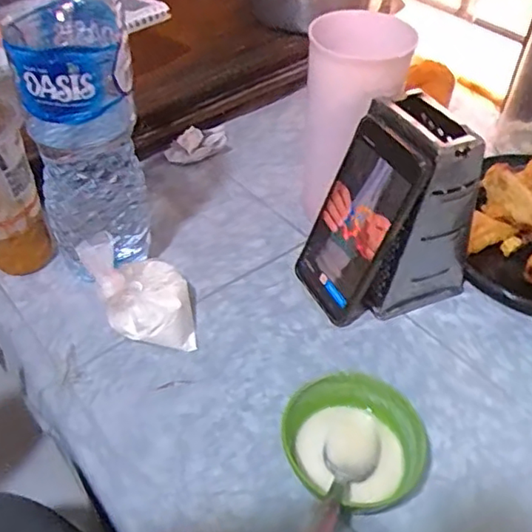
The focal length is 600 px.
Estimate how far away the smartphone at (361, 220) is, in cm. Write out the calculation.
Edges: (399, 139), (320, 308)
Real size across the view: about 15.4 cm
Apparent size = sqrt((399 - 320)^2 + (308 - 139)^2) = 187 px
Depth = focal length * real size / apparent size = 600 * 15.4 / 187 = 49.4 cm
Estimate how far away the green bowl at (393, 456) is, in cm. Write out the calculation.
Edges: (282, 443), (430, 444)
Real size across the view: about 10.3 cm
Apparent size = sqrt((430 - 282)^2 + (444 - 443)^2) = 148 px
Depth = focal length * real size / apparent size = 600 * 10.3 / 148 = 41.8 cm
